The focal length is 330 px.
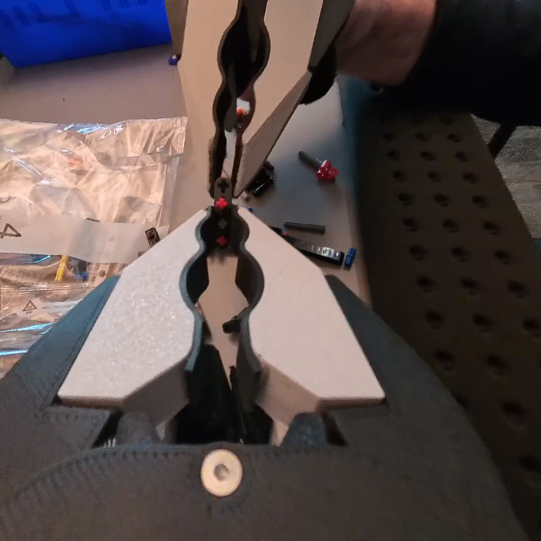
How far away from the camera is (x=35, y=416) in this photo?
0.057 metres

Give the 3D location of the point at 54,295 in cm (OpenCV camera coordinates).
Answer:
(-14.1, 1.5, 19.5)

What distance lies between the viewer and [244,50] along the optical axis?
0.163 metres

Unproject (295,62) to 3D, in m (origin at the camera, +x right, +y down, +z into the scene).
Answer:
(0.009, -0.093, 0.141)

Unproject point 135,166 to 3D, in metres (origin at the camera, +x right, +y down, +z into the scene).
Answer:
(-0.131, -0.101, 0.286)

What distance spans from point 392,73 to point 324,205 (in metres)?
0.114

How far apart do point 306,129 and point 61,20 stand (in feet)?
1.202

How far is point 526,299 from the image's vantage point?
20.5cm

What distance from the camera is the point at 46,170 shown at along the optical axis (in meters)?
0.271

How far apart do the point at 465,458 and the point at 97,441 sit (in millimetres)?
62

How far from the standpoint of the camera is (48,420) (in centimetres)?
5.7

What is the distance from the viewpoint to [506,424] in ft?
0.573

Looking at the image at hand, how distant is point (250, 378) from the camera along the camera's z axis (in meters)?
0.075

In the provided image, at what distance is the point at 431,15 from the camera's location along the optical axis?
0.763 feet

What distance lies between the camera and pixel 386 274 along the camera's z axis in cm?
21.6
